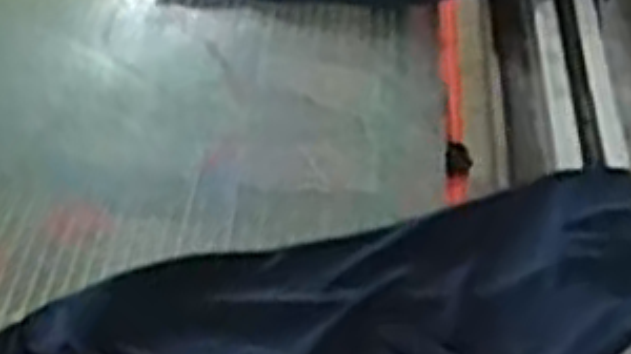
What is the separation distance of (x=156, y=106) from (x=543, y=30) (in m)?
0.316

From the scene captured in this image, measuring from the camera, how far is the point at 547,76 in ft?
3.463

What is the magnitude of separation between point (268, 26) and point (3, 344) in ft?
1.381

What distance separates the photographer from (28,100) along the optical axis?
1001 millimetres

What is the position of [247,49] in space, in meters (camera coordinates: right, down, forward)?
(-0.052, -0.096, 1.070)

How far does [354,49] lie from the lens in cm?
109.8

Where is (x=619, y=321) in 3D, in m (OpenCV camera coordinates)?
(0.166, 0.079, 0.775)

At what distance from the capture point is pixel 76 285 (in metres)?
0.833

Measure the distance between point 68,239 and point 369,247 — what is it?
186 millimetres

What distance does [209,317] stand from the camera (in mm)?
804

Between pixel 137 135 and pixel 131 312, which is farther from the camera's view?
pixel 137 135

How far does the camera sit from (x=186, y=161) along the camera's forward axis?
0.948 metres

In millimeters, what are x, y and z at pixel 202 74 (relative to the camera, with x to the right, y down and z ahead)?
(-83, -75, 1043)

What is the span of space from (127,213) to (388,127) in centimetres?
19.9

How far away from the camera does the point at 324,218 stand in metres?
0.902

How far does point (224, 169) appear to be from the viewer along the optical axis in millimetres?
945

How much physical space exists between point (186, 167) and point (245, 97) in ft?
0.334

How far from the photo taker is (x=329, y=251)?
2.871ft

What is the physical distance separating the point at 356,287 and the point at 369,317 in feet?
0.091

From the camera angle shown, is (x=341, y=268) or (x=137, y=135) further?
(x=137, y=135)
